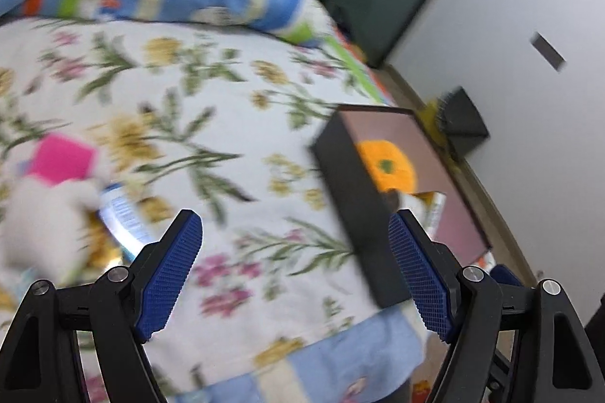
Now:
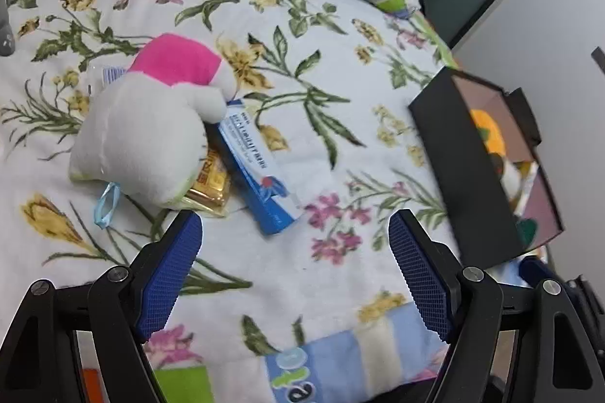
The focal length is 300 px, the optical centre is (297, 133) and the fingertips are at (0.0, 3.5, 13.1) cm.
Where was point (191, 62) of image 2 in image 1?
[69, 161]
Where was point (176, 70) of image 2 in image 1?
[58, 170]
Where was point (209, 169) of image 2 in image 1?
[102, 248]
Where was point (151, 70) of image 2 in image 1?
[40, 172]
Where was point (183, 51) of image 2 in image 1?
[63, 152]
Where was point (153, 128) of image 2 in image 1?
[42, 228]
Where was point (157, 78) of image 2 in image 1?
[45, 180]
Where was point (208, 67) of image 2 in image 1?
[82, 163]
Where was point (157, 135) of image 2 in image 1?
[45, 234]
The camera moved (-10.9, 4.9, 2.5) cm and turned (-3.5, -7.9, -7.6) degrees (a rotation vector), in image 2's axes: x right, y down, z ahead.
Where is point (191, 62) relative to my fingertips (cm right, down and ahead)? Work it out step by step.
Same point in image 1: (69, 161)
Lens distortion: too large to triangulate
Estimated depth ≈ 25.8 cm
Right of the camera ≈ -9.7 cm
Down from the camera ≈ -6.4 cm
Offset = (right, down, depth) − fingertips = (-9.7, -6.4, 25.8) − (0.0, 3.5, 13.1) = (-9.7, -9.9, 12.7) cm
Would the fingertips close on that exact spot? no
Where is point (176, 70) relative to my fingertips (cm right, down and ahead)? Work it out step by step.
Same point in image 1: (58, 170)
Lens distortion: too large to triangulate
Estimated depth ≈ 24.8 cm
Right of the camera ≈ -10.8 cm
Down from the camera ≈ -5.6 cm
Offset = (right, down, depth) − fingertips = (-10.8, -5.6, 24.8) − (0.0, 3.5, 13.1) = (-10.8, -9.1, 11.7) cm
Would the fingertips close on that exact spot? no
